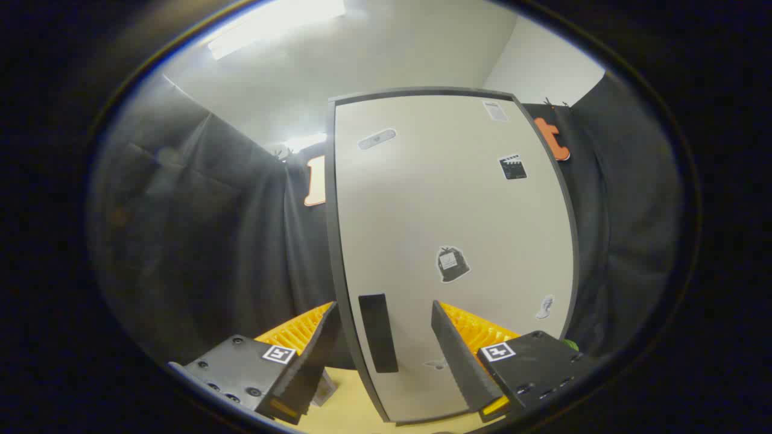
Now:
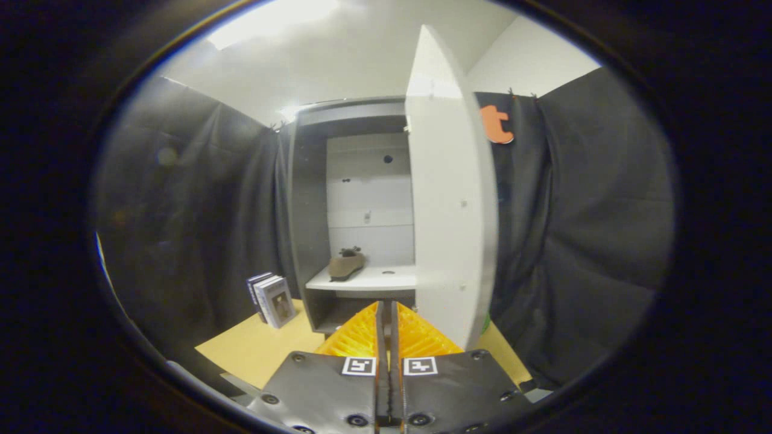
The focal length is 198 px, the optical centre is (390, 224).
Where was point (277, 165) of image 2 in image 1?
[286, 205]
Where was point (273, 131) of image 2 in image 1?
[278, 161]
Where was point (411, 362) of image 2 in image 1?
on the gripper
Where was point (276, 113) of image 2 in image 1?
[284, 142]
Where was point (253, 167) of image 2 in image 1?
[261, 205]
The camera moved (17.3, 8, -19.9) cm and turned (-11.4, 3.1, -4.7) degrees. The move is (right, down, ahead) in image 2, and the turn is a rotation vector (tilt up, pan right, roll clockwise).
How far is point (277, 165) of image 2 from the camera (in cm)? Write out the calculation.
Match in image 1: (286, 205)
Lens distortion: too large to triangulate
Depth by eye ≈ 107.8 cm
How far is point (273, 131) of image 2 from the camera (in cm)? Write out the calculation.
Match in image 1: (278, 161)
Lens distortion: too large to triangulate
Depth by eye ≈ 109.8 cm
